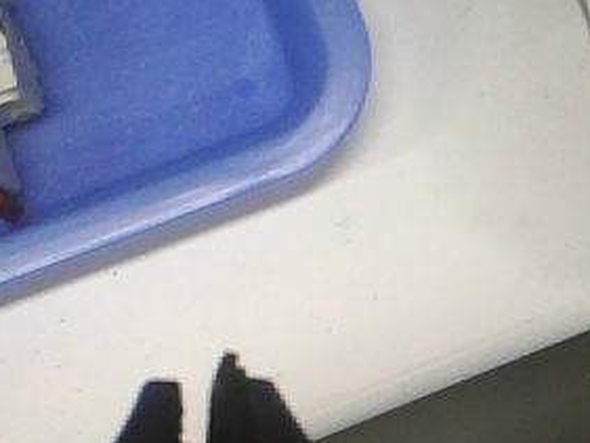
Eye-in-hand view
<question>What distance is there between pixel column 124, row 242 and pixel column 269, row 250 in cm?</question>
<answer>~4.6 cm</answer>
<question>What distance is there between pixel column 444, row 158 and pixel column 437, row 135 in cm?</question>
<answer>~0.8 cm</answer>
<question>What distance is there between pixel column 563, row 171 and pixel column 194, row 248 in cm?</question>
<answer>~11.6 cm</answer>
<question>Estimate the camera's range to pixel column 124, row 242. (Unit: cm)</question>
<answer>~32.1 cm</answer>
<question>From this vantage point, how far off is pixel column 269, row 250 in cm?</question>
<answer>~32.1 cm</answer>
